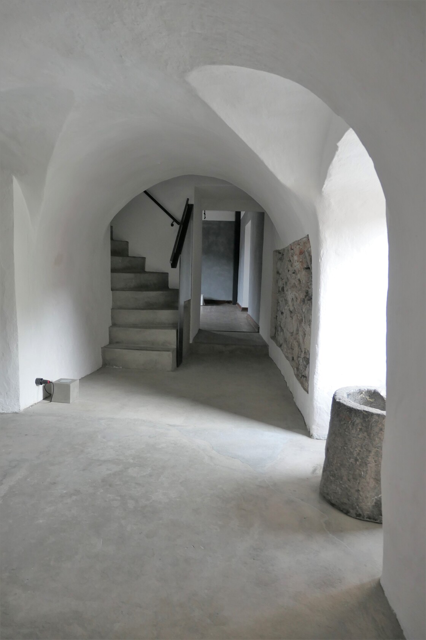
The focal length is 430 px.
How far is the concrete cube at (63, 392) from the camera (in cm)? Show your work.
Endpoints: (53, 391), (78, 391)
Physical size: about 18.8 cm
Apparent size = 78 - 53 = 25 px
Distance = focal length * physical size / apparent size = 430 * 18.8 / 25 = 323.4 cm
